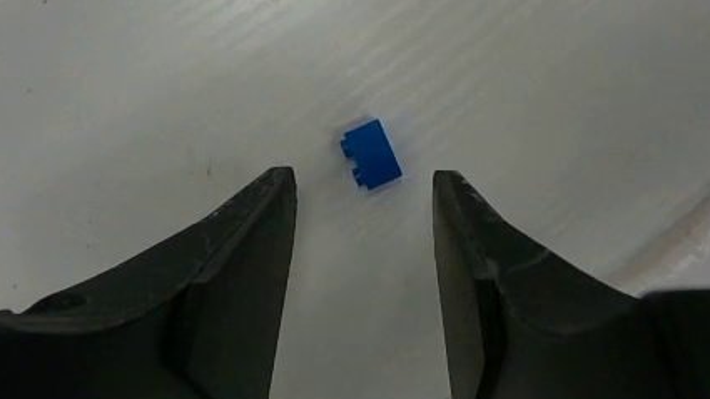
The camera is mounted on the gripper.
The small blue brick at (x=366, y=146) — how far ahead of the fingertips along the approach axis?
1.7 centimeters.

